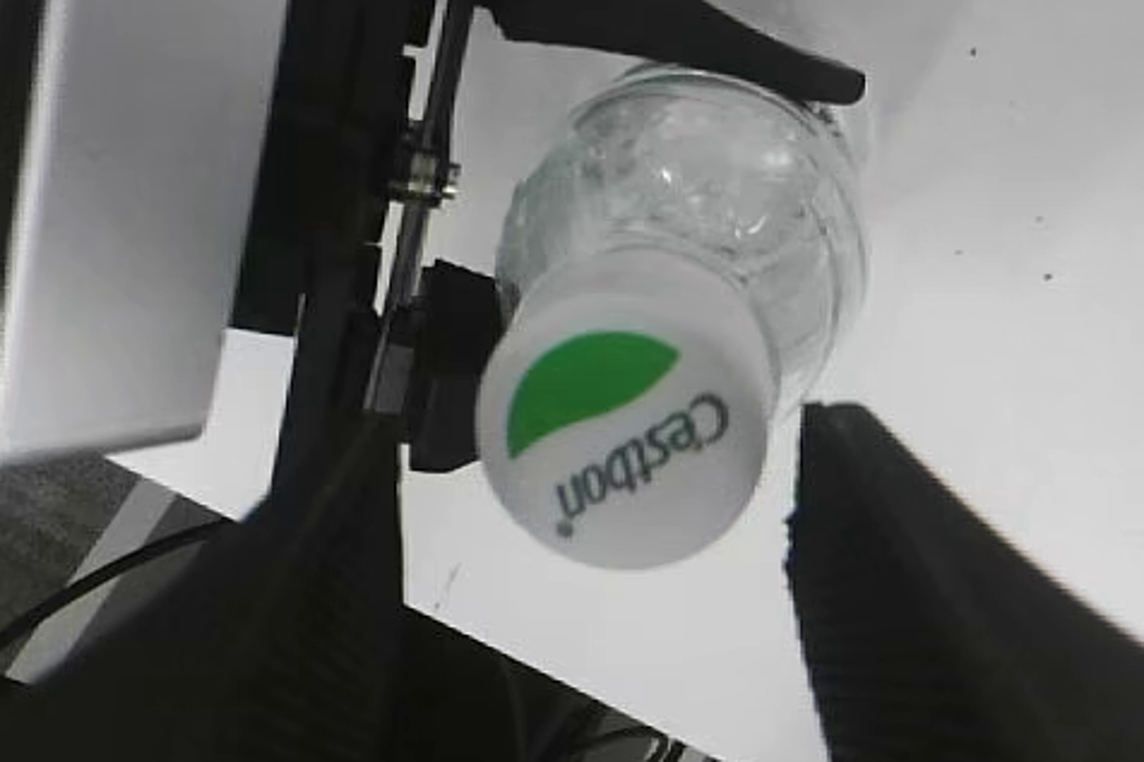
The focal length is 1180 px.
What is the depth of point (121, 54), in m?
0.112
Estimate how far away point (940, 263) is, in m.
0.290
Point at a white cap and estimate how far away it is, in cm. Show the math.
Position in the image: (630, 383)
Edge pixels: (594, 564), (657, 251)
Span in the image = sqrt((657 - 594)^2 + (564 - 251)^2) = 319 px
True span ≈ 3.4 cm
Depth = focal length * true span / span in the image = 1180 * 3.4 / 319 = 12.6 cm
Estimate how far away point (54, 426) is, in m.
0.120
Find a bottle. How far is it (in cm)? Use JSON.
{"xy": [683, 268], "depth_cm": 12.7}
